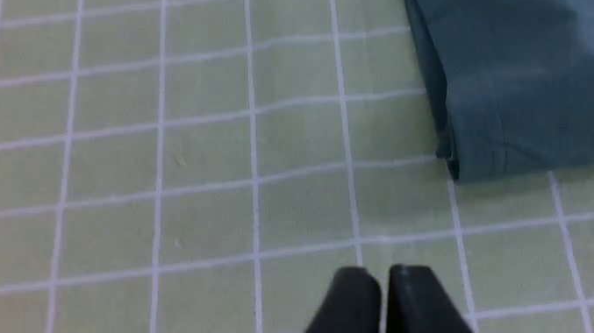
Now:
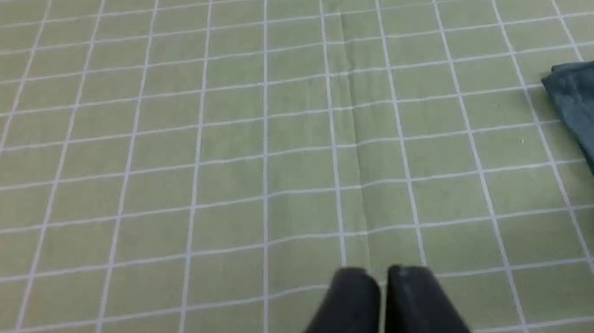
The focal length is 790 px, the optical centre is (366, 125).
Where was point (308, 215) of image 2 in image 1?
[298, 12]
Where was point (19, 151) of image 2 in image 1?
out of view
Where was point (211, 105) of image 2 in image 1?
out of view
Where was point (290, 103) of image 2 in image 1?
out of view
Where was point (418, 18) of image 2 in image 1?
out of view
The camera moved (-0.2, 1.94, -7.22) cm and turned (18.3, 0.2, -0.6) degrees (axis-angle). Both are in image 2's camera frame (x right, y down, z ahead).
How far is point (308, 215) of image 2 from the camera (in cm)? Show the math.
In image 1: (298, 12)
Lens distortion: small
Corrected for the turn = (298, 12) rotated by (-18.3, -0.2, 0.6) degrees = (295, 266)
Shift in y = 266 - 215 = 51 px
Pixels from centre = 266 - 125 = 141 px
Depth = (focal length * move down - pixels from centre * move ahead) / shift = (790 * 1.94 - 141 * (-7.22)) / 51 = (1532.6 - (-1018.02)) / 51 = 2550.62 / 51 = 50.0 cm
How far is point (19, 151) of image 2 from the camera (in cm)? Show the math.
In image 1: out of view, so can't triangulate
Estimated depth: about 56.4 cm
